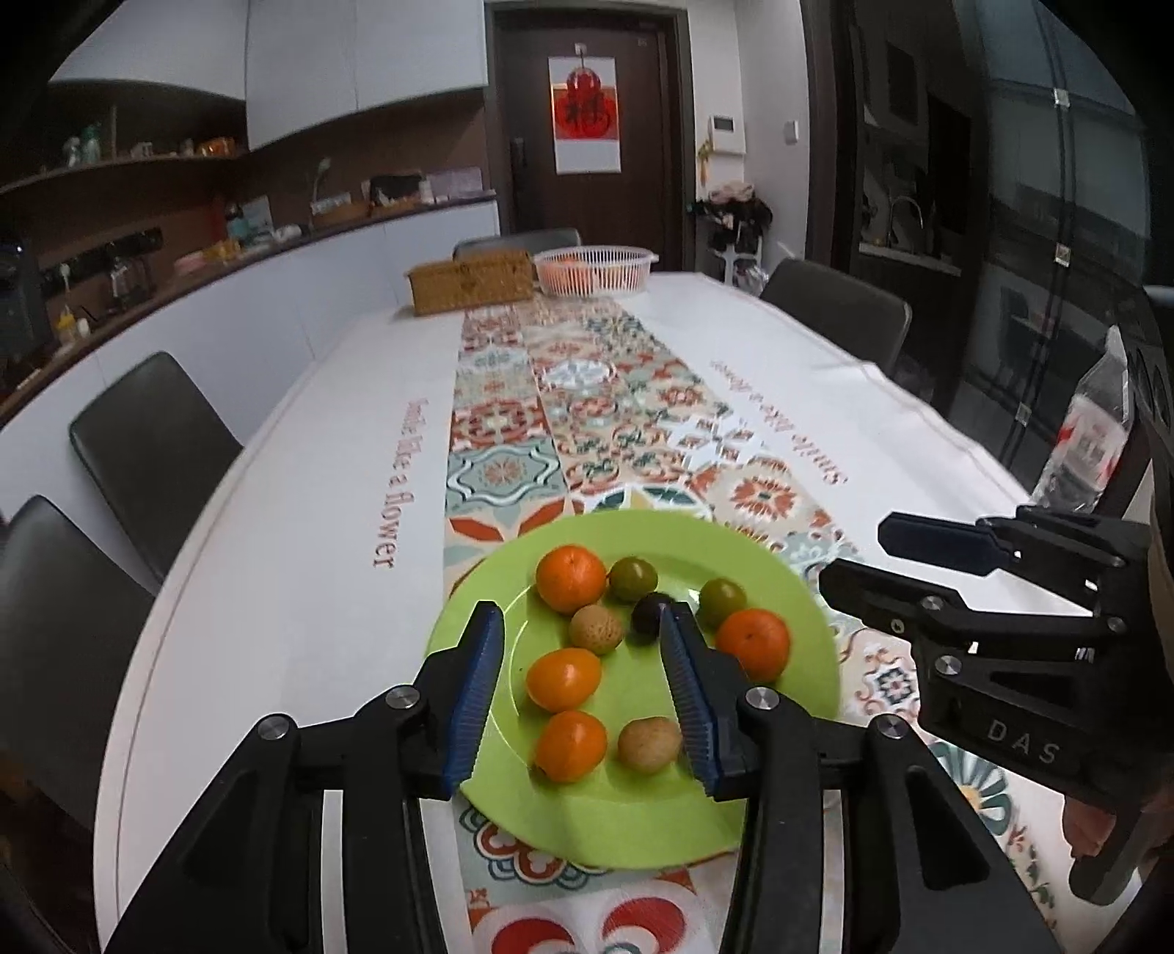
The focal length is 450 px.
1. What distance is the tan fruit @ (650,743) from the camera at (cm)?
Approx. 17 centimetres.
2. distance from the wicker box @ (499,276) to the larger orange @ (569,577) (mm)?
Approx. 775 millimetres.
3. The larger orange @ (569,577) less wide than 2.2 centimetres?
No.
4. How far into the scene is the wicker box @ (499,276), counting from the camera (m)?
Approx. 0.82 metres.
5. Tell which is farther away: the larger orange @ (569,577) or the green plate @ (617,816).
The larger orange.
